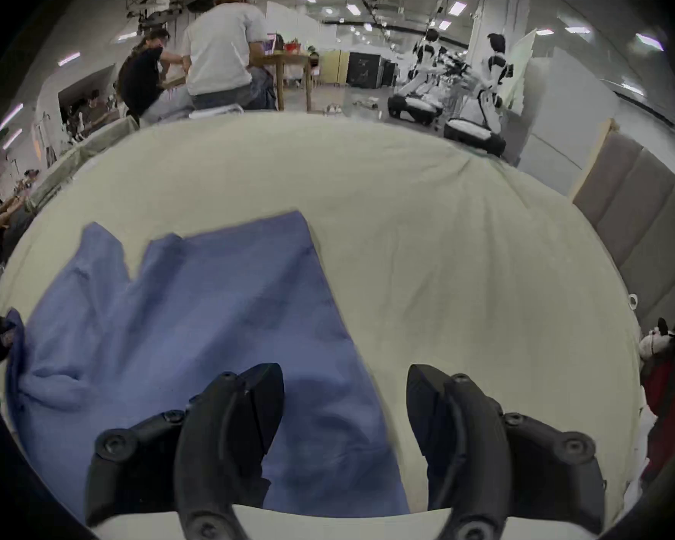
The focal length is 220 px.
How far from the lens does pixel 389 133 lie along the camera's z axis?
1.453 ft

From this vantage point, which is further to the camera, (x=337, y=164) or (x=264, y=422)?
(x=337, y=164)

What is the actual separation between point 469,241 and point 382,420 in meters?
0.200

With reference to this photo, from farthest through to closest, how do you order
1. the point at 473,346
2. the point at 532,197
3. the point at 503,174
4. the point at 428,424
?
the point at 503,174
the point at 532,197
the point at 473,346
the point at 428,424

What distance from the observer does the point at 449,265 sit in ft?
0.605

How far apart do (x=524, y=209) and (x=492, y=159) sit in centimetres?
28.6

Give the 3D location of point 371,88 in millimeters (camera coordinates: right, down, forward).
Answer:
(933, -5347, 4859)

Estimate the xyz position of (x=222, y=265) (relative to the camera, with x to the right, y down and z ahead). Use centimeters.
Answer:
(-9.5, -0.3, 16.3)

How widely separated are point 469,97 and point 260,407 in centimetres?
342.9

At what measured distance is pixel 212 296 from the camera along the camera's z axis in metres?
0.144

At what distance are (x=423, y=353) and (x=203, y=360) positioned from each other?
0.471ft

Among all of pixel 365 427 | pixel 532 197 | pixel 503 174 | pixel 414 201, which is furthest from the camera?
pixel 503 174

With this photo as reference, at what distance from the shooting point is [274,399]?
3.71 inches

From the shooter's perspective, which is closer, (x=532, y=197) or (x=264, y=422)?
(x=264, y=422)

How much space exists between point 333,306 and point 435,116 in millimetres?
3417

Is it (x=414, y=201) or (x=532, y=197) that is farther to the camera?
(x=532, y=197)

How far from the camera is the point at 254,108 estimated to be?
0.998m

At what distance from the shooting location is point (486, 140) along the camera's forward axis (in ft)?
5.287

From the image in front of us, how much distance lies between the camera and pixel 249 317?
137 mm

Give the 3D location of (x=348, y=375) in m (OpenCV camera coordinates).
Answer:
(0.006, 0.063, 0.120)

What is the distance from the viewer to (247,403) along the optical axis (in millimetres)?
70

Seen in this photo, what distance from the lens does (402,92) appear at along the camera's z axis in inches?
89.70

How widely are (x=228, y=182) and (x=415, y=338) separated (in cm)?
28.3
